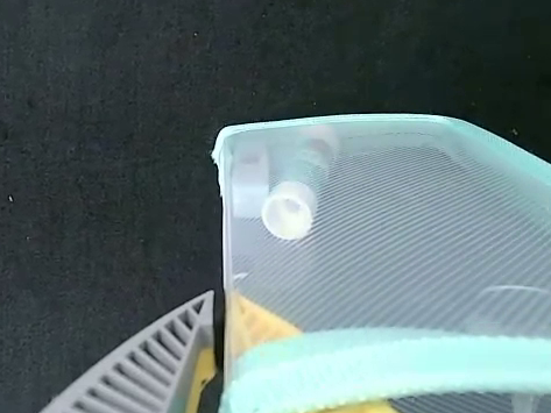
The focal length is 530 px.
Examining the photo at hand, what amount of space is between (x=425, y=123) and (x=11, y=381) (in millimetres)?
247

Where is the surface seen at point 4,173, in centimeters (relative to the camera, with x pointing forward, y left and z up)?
(26.8, 14.0, 1.7)

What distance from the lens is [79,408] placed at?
0.300ft

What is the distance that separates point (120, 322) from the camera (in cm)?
27.1

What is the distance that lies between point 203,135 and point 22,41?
0.10 meters

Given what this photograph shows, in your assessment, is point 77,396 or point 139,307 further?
point 139,307

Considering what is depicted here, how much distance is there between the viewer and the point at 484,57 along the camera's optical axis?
0.28 m

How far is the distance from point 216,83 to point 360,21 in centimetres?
8.1

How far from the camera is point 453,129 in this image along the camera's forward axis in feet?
0.85

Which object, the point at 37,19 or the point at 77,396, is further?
the point at 37,19

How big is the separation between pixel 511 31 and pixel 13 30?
0.26 metres

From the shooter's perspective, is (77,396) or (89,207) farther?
(89,207)

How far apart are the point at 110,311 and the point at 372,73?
0.18 meters

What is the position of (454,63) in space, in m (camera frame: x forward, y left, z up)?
(0.283, -0.092, 0.074)

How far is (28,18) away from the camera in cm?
27.0

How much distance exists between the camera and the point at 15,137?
26.9 centimetres

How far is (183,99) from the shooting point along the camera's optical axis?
0.27m

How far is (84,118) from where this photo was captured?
0.889ft

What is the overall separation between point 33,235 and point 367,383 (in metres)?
0.23

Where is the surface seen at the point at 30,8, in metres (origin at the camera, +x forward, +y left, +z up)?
(0.270, 0.126, 0.102)

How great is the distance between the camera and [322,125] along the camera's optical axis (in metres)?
0.26
